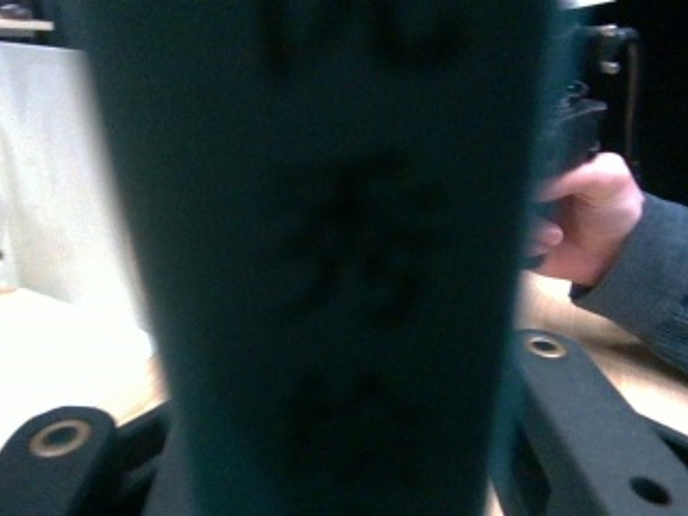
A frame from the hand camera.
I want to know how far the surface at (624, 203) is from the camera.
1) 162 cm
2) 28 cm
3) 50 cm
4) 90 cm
2)

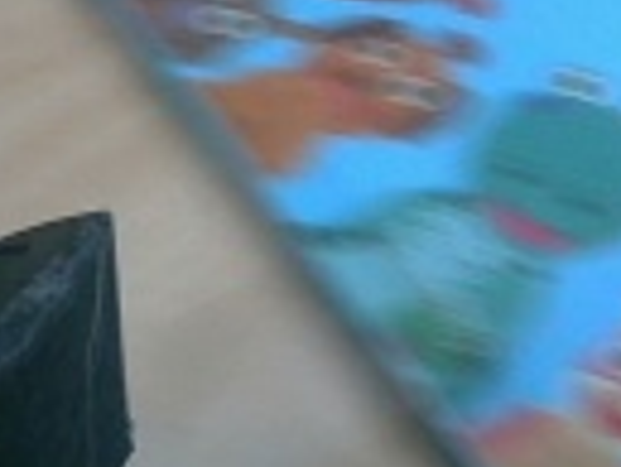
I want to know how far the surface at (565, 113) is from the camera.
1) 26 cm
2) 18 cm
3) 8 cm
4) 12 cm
2)

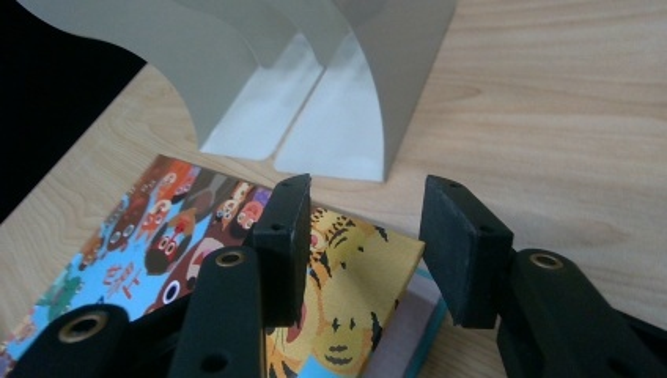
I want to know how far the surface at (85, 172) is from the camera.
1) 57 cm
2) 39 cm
2)

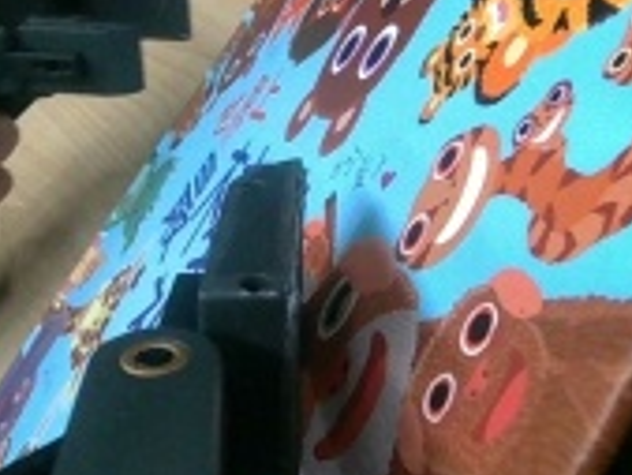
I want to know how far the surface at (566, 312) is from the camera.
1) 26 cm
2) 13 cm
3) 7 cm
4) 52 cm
3)

